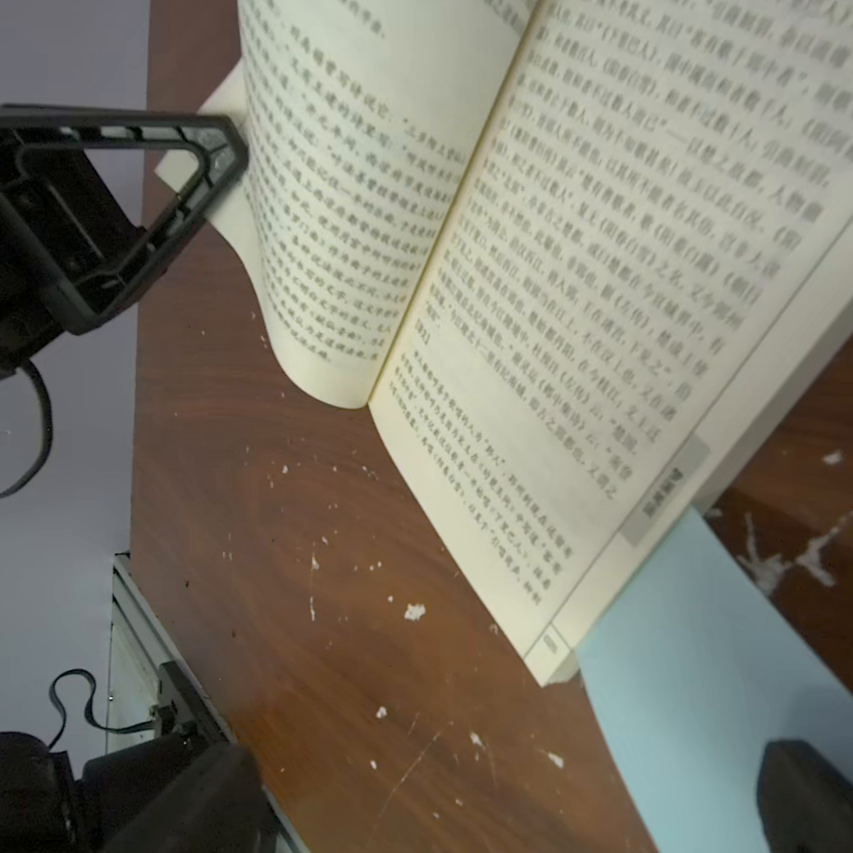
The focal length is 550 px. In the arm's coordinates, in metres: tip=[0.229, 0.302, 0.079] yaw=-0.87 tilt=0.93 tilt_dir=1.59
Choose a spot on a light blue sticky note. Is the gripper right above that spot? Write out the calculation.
Light blue sticky note: at (704, 677)
Where the gripper would land: (666, 672)
Gap right in the picture: about 0.010 m
Gap up in the picture: about 0.001 m
Picture right, in the arm's axes = (cos(yaw), sin(yaw)) = (cos(-0.87), sin(-0.87)) = (0.645, -0.764)
Picture up, in the arm's axes = (-sin(yaw), cos(yaw)) = (0.764, 0.645)
Move = gap right * picture right + gap up * picture up = 0.010 * (0.645, -0.764) + 0.001 * (0.764, 0.645) = (0.007, -0.007) m
New position = tip + move = (0.229, 0.302) + (0.007, -0.007) = (0.236, 0.295) m
Distance to move = sqrt(0.007^2 + (-0.007)^2) = 0.010 m
Lined up (within 0.02 m)? 0.010 < 0.02, so yes
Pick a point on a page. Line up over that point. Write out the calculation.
Page: at (726, 89)
Where the gripper would land: (666, 672)
Gap right in the picture: about 0.022 m
Gap up in the picture: about 0.130 m
Picture right, in the arm's axes = (cos(yaw), sin(yaw)) = (cos(-0.87), sin(-0.87)) = (0.645, -0.764)
Picture up, in the arm's axes = (-sin(yaw), cos(yaw)) = (0.764, 0.645)
Move = gap right * picture right + gap up * picture up = 0.022 * (0.645, -0.764) + 0.130 * (0.764, 0.645) = (0.114, 0.067) m
New position = tip + move = (0.229, 0.302) + (0.114, 0.067) = (0.343, 0.369) m
Distance to move = sqrt(0.114^2 + 0.067^2) = 0.132 m
Already lined up (within 0.02 m)? 0.132 >= 0.02, so no
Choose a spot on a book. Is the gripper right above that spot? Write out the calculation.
Book: at (606, 171)
Where the gripper would land: (666, 672)
Gap right in the picture: about -0.010 m
Gap up in the picture: about 0.123 m
Picture right, in the arm's axes = (cos(yaw), sin(yaw)) = (cos(-0.87), sin(-0.87)) = (0.645, -0.764)
Picture up, in the arm's axes = (-sin(yaw), cos(yaw)) = (0.764, 0.645)
Move = gap right * picture right + gap up * picture up = -0.010 * (0.645, -0.764) + 0.123 * (0.764, 0.645) = (0.088, 0.087) m
New position = tip + move = (0.229, 0.302) + (0.088, 0.087) = (0.317, 0.389) m
Distance to move = sqrt(0.088^2 + 0.087^2) = 0.124 m
Lined up (within 0.02 m)? 0.124 >= 0.02, so no
